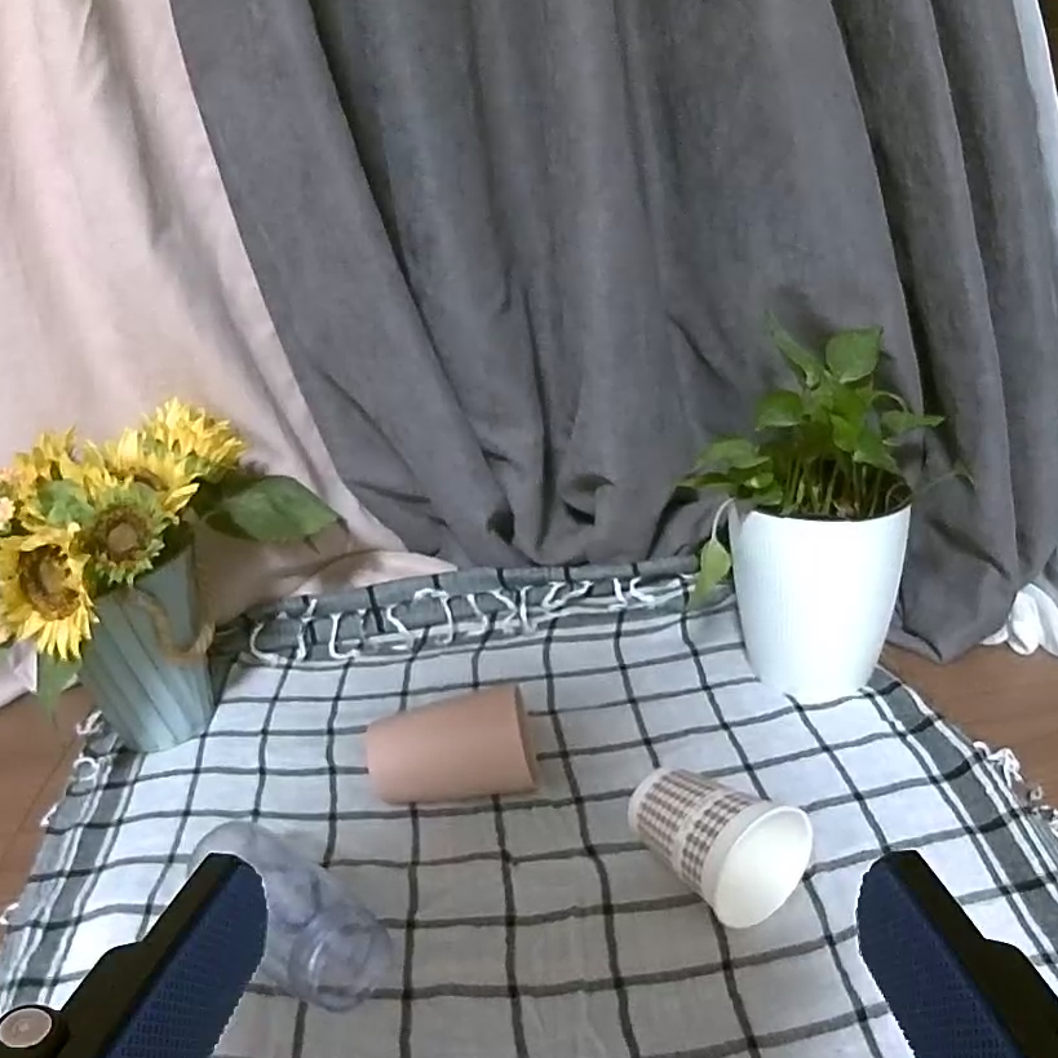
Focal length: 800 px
Would it be accurate to say the patterned paper cup seen at (721, 842) is farther from the camera than the sunflower vase? Return JSON.
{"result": "no"}

To make the patterned paper cup seen at (721, 842)'s bounding box enclose the sunflower vase as well, do you extend it on the left or right side? Return JSON.
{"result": "left"}

A horizontal scan of the image sees the pink cup seen at (450, 746) before the patterned paper cup seen at (721, 842). At which edge, left or right, does the scan finish? Return JSON.
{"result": "right"}

Seen through the front of a slide of this image, which side holds the white plant pot seen at (822, 594), right or left? Return JSON.
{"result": "right"}

Reading across the image the way English is read, which one comes earlier, the sunflower vase or the pink cup seen at (450, 746)? Return JSON.
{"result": "the sunflower vase"}

